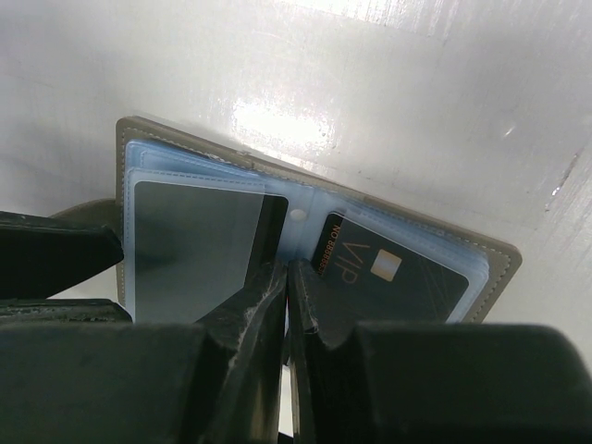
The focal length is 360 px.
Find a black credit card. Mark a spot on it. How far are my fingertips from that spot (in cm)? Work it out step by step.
Where the fingertips would meet: pixel (287, 264), depth ≈ 14.9 cm
Black credit card: pixel (385, 281), depth ≈ 13.2 cm
Ahead = object depth − fingertip depth = 13.2 − 14.9 = -1.7 cm
Right of the fingertips ≈ 3.6 cm
Down from the fingertips ≈ 0.4 cm
Straight-line distance = √(ahead² + right² + down²) = √((-1.7)² + 3.6² + 0.4²) = 4.0 cm
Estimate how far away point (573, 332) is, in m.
0.133
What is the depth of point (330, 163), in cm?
12.9
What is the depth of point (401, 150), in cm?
12.1
